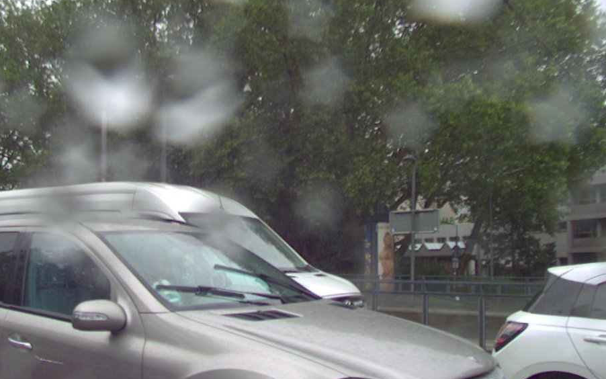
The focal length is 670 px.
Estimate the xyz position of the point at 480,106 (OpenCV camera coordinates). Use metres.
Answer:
(7.59, -3.49, 32.30)

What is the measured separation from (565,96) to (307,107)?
37.3 feet

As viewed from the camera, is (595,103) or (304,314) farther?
(595,103)

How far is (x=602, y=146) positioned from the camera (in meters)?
36.5

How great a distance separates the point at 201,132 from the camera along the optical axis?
36483 millimetres

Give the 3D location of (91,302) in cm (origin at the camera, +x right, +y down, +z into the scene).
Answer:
(-111, 57, 336)

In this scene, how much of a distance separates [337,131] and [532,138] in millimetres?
8608

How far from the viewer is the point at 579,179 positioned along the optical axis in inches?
1437

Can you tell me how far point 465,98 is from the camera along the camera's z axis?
31.3 m

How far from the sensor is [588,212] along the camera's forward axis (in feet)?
229

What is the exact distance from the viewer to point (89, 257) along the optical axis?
3522 mm

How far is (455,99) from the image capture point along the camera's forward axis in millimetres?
32123

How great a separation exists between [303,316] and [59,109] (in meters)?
48.0

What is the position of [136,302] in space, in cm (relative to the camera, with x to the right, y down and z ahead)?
(-84, 56, 329)

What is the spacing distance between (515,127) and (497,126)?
1661 mm

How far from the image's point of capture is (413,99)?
34.3m

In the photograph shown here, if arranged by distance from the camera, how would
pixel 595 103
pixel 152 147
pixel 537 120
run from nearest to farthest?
1. pixel 537 120
2. pixel 595 103
3. pixel 152 147

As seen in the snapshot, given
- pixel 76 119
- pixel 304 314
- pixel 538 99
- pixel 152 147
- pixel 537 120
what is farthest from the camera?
pixel 76 119

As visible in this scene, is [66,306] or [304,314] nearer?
[66,306]

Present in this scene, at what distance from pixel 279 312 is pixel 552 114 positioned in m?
29.7

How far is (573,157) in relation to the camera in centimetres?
3674

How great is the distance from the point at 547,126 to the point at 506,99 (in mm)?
3052
